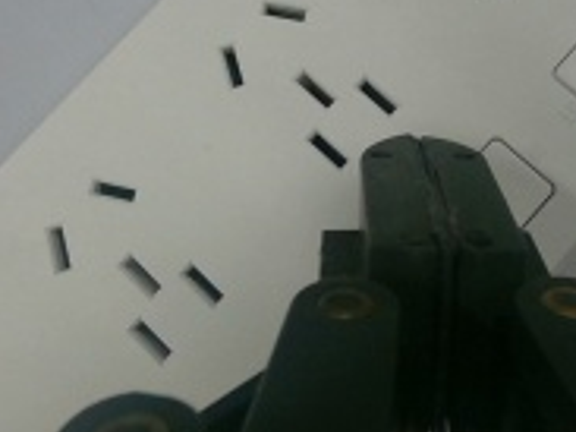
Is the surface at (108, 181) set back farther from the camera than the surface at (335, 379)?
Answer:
Yes
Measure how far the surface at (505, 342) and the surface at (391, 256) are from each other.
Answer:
Roughly 1.5 cm.
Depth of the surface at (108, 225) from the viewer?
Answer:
About 12.5 cm.
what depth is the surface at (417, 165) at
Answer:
Roughly 9.1 cm from the viewpoint.
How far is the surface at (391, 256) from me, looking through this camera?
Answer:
Roughly 7.6 cm.
